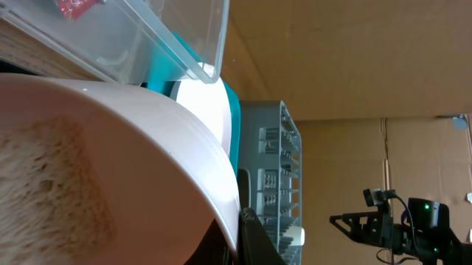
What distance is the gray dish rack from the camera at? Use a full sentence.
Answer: The gray dish rack is at a depth of 53.8 centimeters.
